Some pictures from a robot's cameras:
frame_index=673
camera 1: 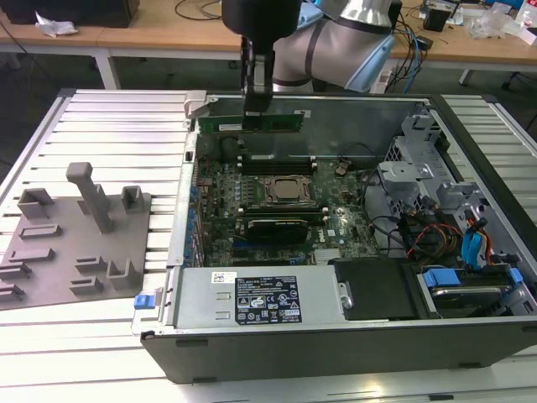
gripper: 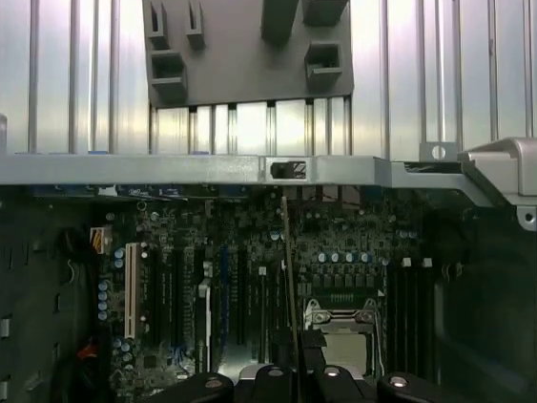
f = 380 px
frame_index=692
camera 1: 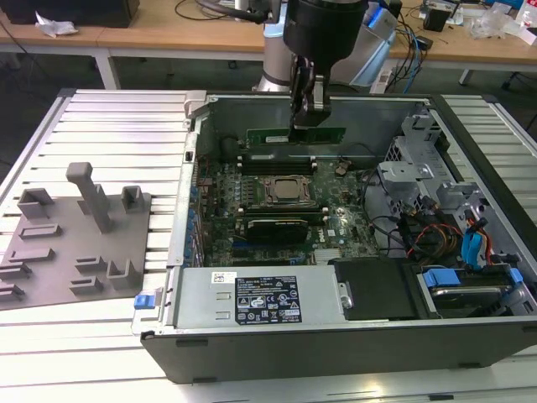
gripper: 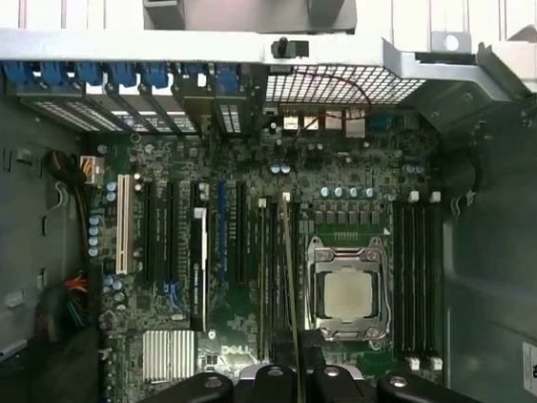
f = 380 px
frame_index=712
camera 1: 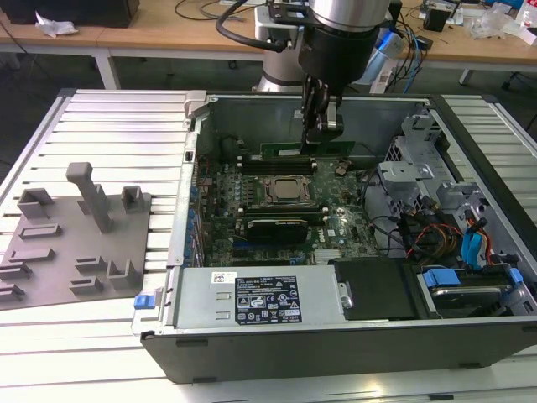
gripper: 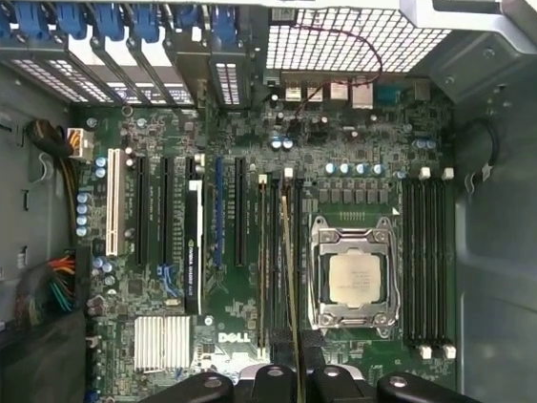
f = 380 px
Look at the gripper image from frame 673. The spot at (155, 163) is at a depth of 21.1 cm.
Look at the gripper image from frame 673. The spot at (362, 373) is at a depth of 35.3 cm.
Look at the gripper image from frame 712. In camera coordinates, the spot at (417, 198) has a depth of 32.5 cm.
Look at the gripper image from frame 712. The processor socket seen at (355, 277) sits 31.5 cm from the camera.
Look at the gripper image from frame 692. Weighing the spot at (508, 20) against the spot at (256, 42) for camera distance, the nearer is the spot at (256, 42).
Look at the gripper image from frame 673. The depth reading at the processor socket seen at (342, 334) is 35.6 cm.
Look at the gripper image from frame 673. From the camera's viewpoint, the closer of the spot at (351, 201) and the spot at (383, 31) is the spot at (351, 201).
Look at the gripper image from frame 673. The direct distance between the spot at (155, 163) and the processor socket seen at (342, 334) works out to 24.6 cm.
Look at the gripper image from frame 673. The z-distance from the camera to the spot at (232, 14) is 38.1 cm.
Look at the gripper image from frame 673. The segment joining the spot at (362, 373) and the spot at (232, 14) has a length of 37.5 cm.
